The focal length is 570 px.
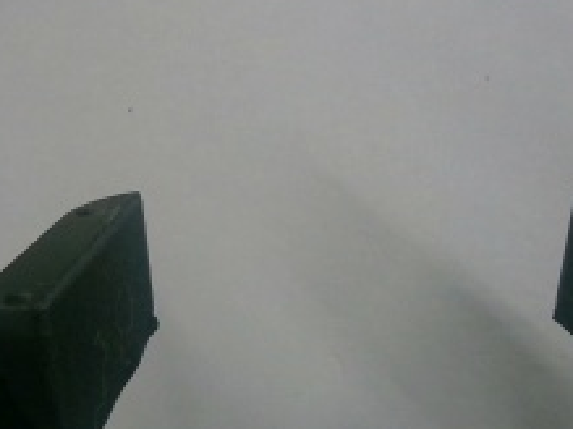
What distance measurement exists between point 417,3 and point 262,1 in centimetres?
5.3

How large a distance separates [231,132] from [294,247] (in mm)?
45

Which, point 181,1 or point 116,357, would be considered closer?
point 116,357

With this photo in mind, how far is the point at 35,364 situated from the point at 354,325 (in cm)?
8.5

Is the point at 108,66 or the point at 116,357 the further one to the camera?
the point at 108,66

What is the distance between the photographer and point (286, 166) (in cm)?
16.5

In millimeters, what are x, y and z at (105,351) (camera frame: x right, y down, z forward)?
(-27, 20, 85)

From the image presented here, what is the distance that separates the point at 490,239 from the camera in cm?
13.8

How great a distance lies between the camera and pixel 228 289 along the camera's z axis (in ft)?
0.503

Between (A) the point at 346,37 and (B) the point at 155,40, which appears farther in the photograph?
(B) the point at 155,40

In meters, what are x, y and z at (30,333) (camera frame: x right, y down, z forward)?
(-0.030, 0.014, 0.068)

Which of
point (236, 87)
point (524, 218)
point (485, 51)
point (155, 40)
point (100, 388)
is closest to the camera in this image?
point (100, 388)

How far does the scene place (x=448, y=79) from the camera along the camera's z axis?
162 millimetres

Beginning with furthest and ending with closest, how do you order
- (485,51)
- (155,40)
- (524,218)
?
(155,40)
(485,51)
(524,218)

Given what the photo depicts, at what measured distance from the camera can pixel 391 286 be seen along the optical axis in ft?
0.461

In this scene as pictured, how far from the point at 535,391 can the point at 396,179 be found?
0.063m

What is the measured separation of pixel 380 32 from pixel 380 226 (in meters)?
0.066

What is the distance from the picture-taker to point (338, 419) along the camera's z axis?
130 mm

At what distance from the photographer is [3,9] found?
0.779 feet

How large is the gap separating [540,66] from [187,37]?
11.5 centimetres

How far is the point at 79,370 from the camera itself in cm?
7.6

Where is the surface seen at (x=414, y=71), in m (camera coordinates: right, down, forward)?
(0.038, -0.042, 0.167)

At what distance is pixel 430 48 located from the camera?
169mm
